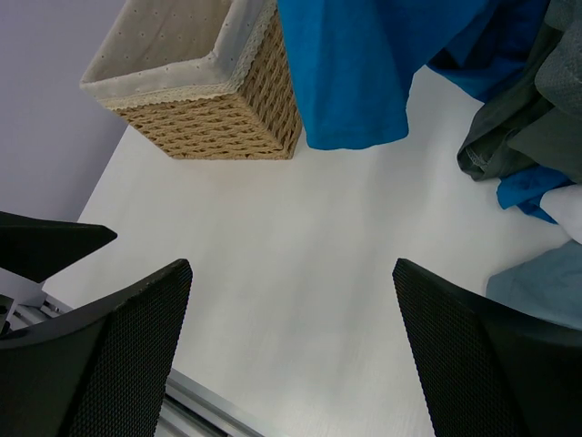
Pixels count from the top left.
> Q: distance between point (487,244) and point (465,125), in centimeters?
Approx. 14.4 centimeters
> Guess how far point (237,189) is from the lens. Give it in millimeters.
Approx. 520 millimeters
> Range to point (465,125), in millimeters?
Approx. 399 millimeters
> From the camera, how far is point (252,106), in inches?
Approx. 16.3 inches
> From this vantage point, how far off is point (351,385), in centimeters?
Approx. 34.7 centimeters
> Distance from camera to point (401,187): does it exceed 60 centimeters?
No
